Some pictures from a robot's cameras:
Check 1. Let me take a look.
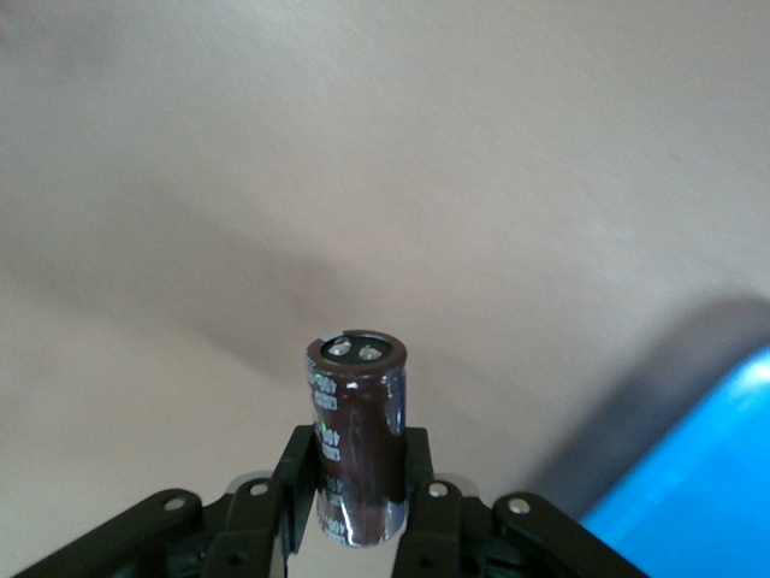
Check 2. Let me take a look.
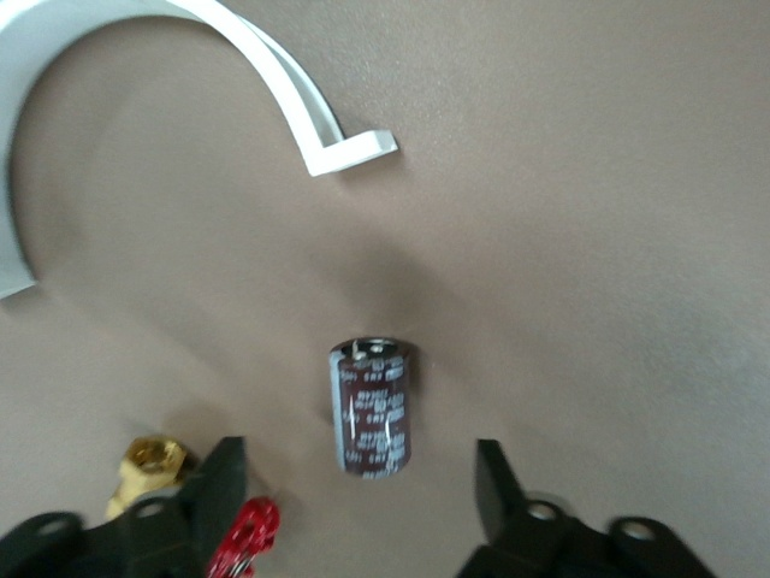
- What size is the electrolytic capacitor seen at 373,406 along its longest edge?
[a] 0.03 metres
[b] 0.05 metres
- [b]
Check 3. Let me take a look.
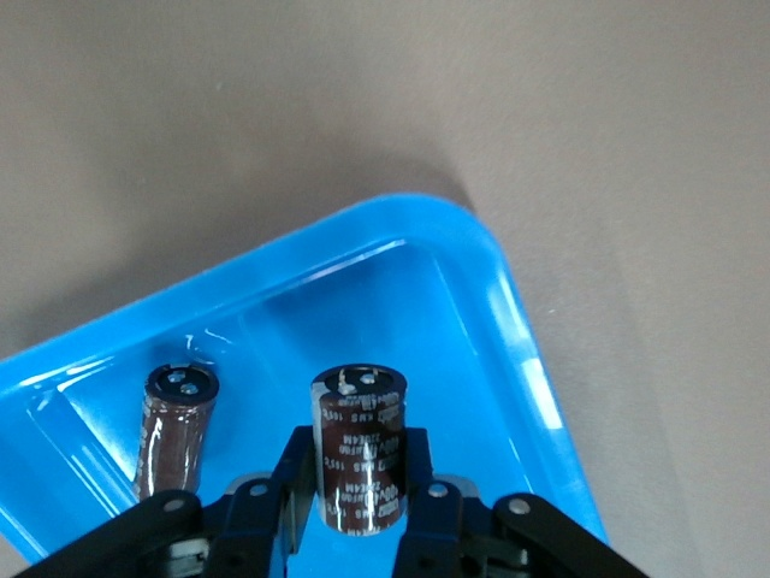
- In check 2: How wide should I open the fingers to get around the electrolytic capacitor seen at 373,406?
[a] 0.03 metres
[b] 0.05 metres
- [a]
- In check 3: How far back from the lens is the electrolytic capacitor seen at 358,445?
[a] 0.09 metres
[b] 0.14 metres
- [b]
